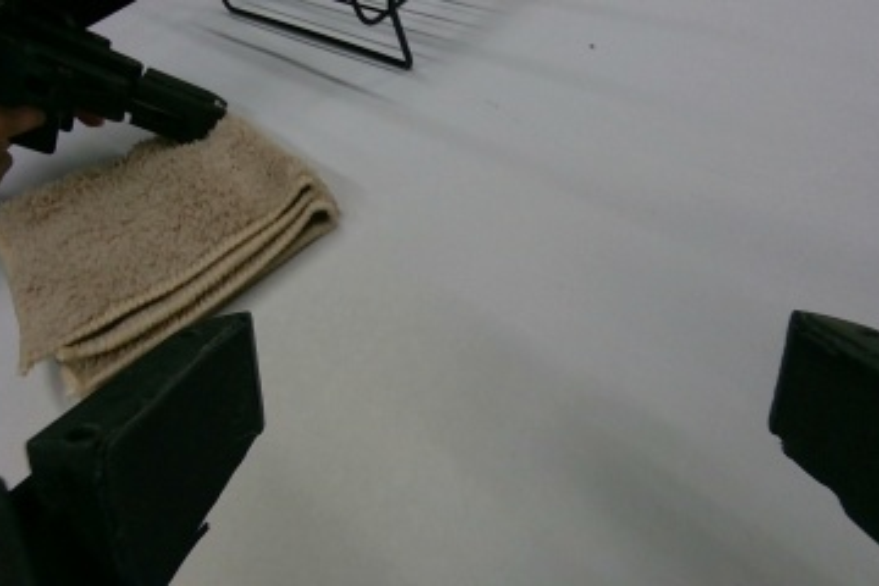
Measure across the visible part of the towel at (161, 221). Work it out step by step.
Real size ≈ 12.4 cm
Opposite edges: (19, 316), (275, 147)
Size in pixels = √((275 − 19)² + (316 − 147)²) = 307 px
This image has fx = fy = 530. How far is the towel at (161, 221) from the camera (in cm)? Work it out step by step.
Depth = focal length × real size ÷ size in pixels = 530 × 12.4 ÷ 307 = 21.4 cm
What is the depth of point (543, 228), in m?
0.21
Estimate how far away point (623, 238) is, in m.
0.20
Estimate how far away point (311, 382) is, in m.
0.19
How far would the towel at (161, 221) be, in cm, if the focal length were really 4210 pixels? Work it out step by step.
Depth = focal length × real size ÷ size in pixels = 4210 × 12.4 ÷ 307 = 170.0 cm
